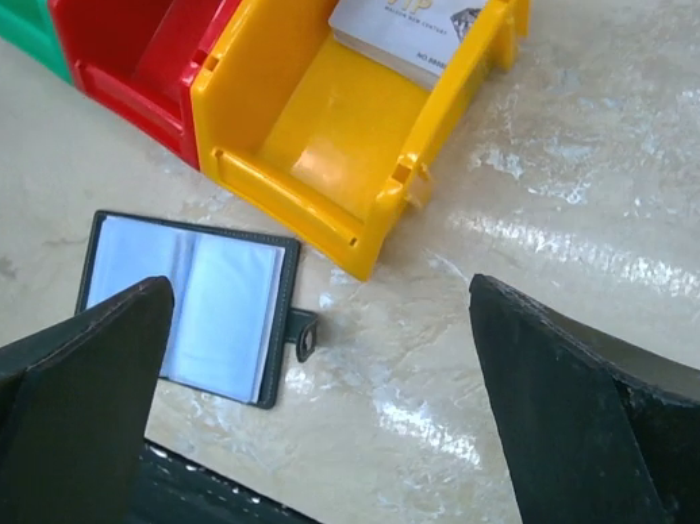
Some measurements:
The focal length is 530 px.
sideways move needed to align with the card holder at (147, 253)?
4.5 inches left.

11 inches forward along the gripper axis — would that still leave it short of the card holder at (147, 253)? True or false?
False.

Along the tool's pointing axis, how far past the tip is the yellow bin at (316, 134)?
6.6 inches.

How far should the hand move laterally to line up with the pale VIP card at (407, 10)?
1.8 inches right.

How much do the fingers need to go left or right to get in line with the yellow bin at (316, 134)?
0.1 inches left.

